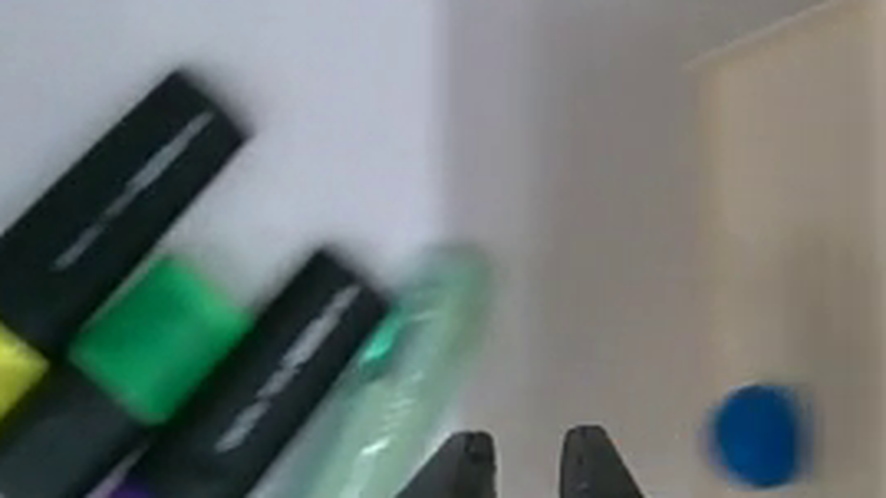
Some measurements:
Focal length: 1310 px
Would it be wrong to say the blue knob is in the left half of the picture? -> yes
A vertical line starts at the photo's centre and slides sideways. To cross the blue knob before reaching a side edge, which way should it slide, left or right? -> right
